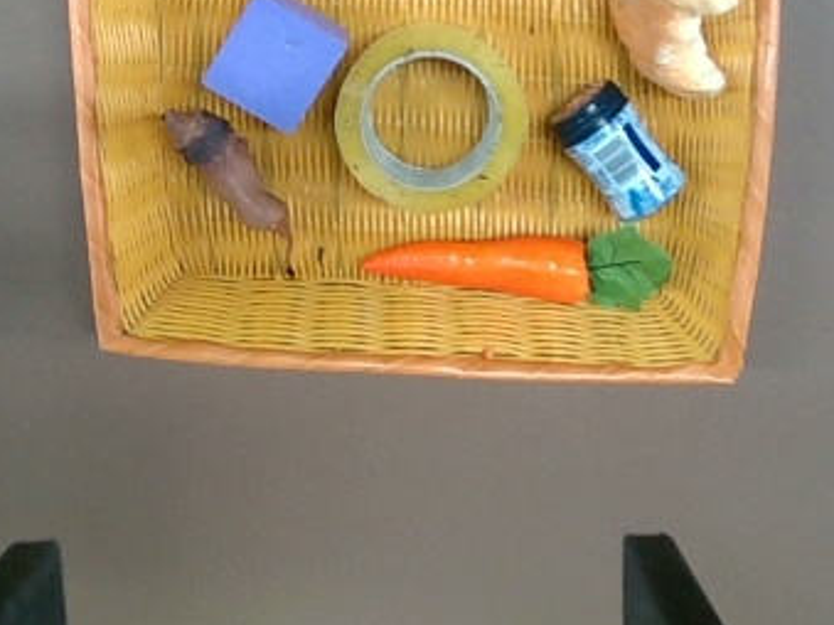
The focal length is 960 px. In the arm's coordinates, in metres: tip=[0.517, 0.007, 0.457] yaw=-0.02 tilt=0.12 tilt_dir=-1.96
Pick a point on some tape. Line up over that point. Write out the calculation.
Tape: pixel (417, 188)
Where the gripper would land: (414, 140)
Error right in the image: about 0.001 m
Error up in the image: about -0.028 m
Image right, in the arm's axes = (cos(yaw), sin(yaw)) = (cos(-0.02), sin(-0.02)) = (1.000, -0.020)
Image up, in the arm's axes = (-sin(yaw), cos(yaw)) = (0.020, 1.000)
Move = error right * image right + error up * image up = 0.001 * (1.000, -0.020) + (-0.028) * (0.020, 1.000) = (0.000, -0.028) m
Goal = tip + move = (0.517, 0.007) + (0.000, -0.028) = (0.517, -0.021) m
Distance to move = sqrt(0.000^2 + (-0.028)^2) = 0.028 m
Lined up already (within 0.02 m)? 0.028 >= 0.02, so no
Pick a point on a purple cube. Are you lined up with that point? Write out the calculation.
Purple cube: pixel (281, 55)
Where the gripper would land: (414, 140)
Error right in the image: about -0.073 m
Error up in the image: about 0.059 m
Image right, in the arm's axes = (cos(yaw), sin(yaw)) = (cos(-0.02), sin(-0.02)) = (1.000, -0.020)
Image up, in the arm's axes = (-sin(yaw), cos(yaw)) = (0.020, 1.000)
Move = error right * image right + error up * image up = -0.073 * (1.000, -0.020) + 0.059 * (0.020, 1.000) = (-0.072, 0.060) m
Goal = tip + move = (0.517, 0.007) + (-0.072, 0.060) = (0.445, 0.067) m
Distance to move = sqrt((-0.072)^2 + 0.060^2) = 0.094 m
Lined up (within 0.02 m)? 0.094 >= 0.02, so no
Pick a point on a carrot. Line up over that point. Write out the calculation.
Carrot: pixel (537, 264)
Where the gripper would land: (414, 140)
Error right in the image: about 0.076 m
Error up in the image: about -0.075 m
Image right, in the arm's axes = (cos(yaw), sin(yaw)) = (cos(-0.02), sin(-0.02)) = (1.000, -0.020)
Image up, in the arm's axes = (-sin(yaw), cos(yaw)) = (0.020, 1.000)
Move = error right * image right + error up * image up = 0.076 * (1.000, -0.020) + (-0.075) * (0.020, 1.000) = (0.074, -0.077) m
Goal = tip + move = (0.517, 0.007) + (0.074, -0.077) = (0.591, -0.070) m
Distance to move = sqrt(0.074^2 + (-0.077)^2) = 0.107 m
Lined up already (within 0.02 m)? 0.107 >= 0.02, so no
